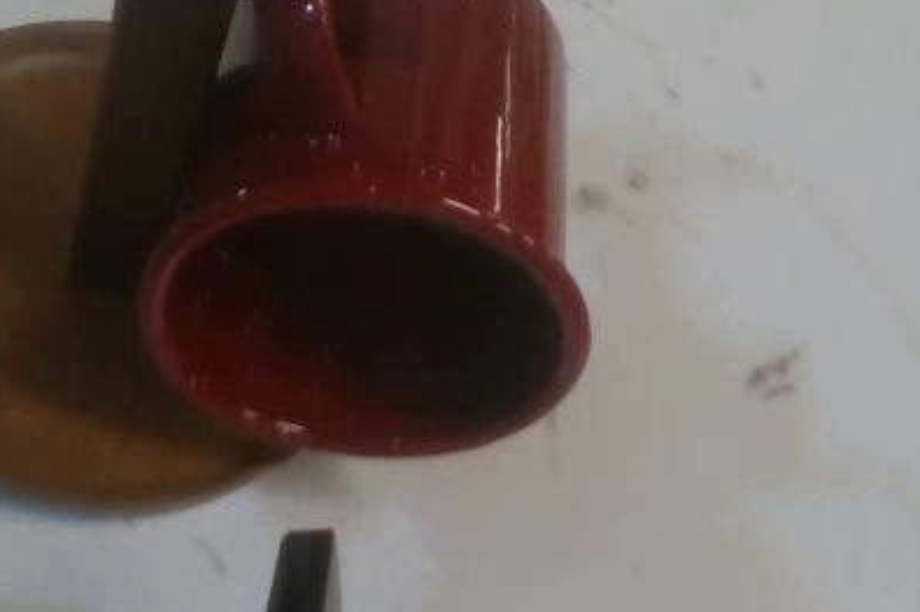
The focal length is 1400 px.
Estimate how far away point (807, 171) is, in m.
0.485
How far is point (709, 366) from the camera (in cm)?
43.7
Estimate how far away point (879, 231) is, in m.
0.483
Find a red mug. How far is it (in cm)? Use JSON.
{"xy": [362, 289], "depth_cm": 36.4}
